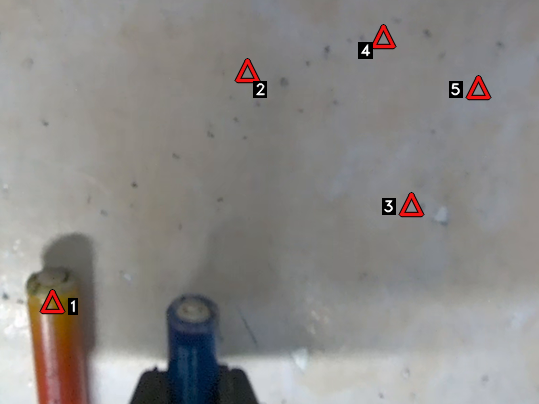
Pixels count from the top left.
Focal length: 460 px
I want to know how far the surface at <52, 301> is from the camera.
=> Its depth is about 86 mm.
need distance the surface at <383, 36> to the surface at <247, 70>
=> Roughly 27 mm in a straight line.
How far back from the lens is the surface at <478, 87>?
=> I'd estimate 101 mm.
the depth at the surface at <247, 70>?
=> Looks like 89 mm.
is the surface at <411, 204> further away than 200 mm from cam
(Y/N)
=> N
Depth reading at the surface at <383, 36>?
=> The camera is 93 mm from the surface at <383, 36>.
